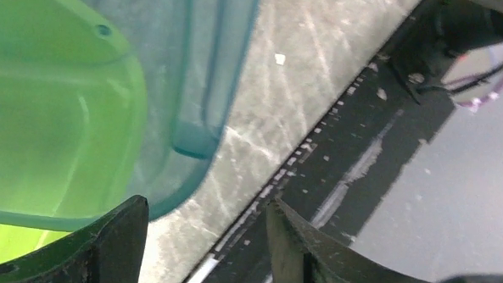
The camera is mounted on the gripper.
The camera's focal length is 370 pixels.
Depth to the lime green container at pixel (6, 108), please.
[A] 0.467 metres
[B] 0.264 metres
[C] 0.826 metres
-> B
